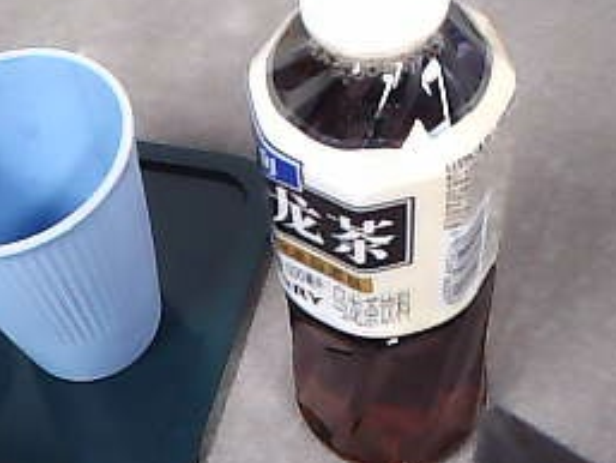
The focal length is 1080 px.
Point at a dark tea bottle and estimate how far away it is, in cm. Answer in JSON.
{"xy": [384, 85], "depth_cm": 23.0}
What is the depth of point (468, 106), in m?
0.23
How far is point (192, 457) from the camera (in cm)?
37.5
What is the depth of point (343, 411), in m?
0.34
